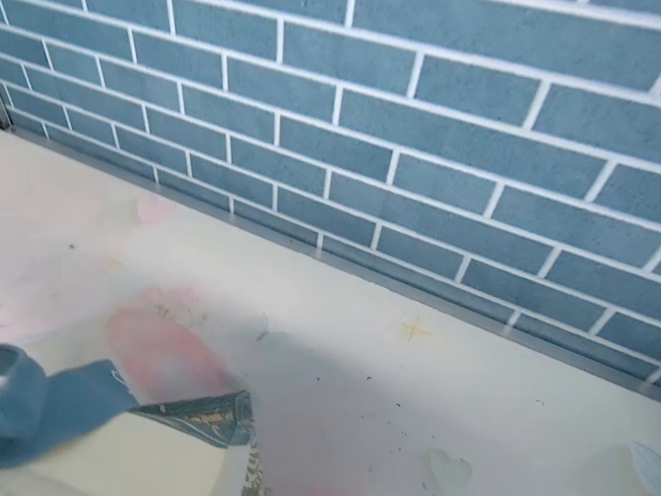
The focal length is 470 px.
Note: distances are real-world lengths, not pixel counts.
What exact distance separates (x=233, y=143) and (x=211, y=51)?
0.322ft

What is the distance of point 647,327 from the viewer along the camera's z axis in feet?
1.60

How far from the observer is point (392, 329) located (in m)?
0.51

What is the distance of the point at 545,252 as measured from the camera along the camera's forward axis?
0.48 metres

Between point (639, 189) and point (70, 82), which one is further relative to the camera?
point (70, 82)

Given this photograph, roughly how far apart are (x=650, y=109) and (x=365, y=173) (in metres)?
0.22

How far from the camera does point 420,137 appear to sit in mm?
471

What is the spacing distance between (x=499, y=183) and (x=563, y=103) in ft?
0.24

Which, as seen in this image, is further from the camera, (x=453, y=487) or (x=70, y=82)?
(x=70, y=82)

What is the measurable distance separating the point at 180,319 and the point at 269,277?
0.367ft

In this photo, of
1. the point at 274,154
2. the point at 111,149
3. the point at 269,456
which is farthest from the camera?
the point at 111,149

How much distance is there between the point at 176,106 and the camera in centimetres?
56.7

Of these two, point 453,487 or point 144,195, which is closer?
point 453,487

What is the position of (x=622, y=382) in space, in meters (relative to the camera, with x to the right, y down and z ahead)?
(0.264, 0.122, 0.506)

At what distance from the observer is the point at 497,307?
53.7 cm

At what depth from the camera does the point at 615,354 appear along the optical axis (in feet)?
1.69

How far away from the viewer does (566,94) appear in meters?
0.41

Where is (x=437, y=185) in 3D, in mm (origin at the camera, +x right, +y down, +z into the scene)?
(94, -51, 493)

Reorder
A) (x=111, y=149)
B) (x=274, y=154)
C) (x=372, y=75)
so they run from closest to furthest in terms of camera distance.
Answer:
(x=372, y=75)
(x=274, y=154)
(x=111, y=149)

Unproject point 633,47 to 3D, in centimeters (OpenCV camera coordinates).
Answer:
(19.0, -11.8, 38.2)

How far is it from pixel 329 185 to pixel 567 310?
10.00 inches

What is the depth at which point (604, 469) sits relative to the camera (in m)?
0.44

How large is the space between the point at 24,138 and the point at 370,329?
601 millimetres
